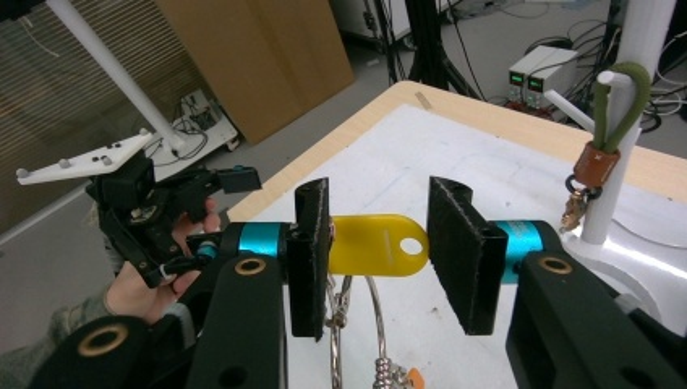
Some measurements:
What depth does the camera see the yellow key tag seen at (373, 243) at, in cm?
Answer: About 11.9 cm
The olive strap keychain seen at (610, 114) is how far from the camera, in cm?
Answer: About 23.5 cm
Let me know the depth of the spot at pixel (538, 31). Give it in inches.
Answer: About 72.1 in
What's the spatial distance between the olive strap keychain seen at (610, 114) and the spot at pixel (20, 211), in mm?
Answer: About 2860 mm
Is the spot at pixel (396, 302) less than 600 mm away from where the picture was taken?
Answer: Yes
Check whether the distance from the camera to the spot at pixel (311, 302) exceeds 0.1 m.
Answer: No
